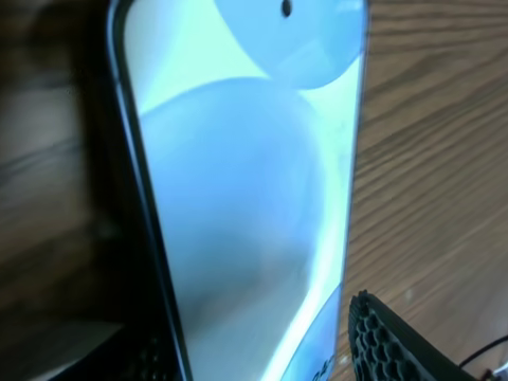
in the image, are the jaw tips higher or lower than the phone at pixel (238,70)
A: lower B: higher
A
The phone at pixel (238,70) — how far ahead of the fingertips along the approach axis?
0.7 cm
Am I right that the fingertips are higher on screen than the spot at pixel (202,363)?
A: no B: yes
B
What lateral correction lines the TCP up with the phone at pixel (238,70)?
left by 0.3 cm
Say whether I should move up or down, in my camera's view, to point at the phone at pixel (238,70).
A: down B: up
B
